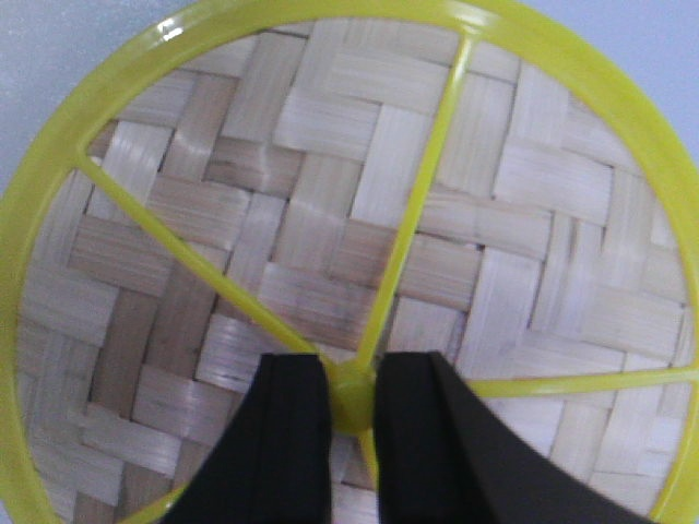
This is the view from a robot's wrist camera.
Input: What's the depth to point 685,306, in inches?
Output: 5.9
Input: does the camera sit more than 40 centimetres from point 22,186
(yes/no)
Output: No
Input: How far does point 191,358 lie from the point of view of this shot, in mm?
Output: 139
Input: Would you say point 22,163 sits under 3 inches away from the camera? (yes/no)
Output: No
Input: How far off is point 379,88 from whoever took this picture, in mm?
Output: 143
